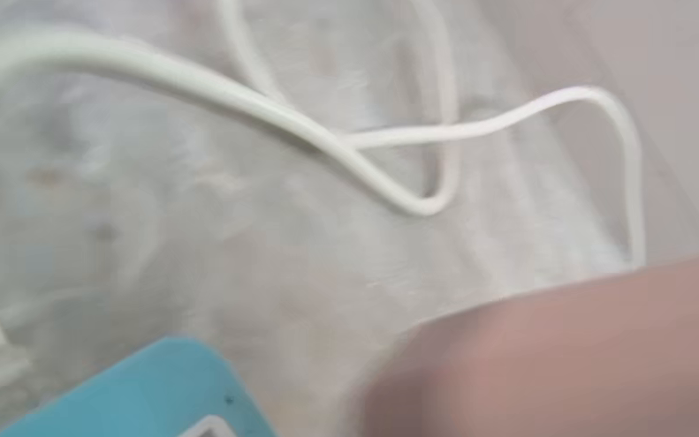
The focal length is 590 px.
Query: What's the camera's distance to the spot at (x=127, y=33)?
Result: 19.7cm.
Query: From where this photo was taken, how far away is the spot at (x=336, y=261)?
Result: 20.1cm.
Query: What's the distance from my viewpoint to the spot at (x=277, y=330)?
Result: 16.7cm.
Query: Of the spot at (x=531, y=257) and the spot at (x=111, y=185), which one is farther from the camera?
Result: The spot at (x=531, y=257).
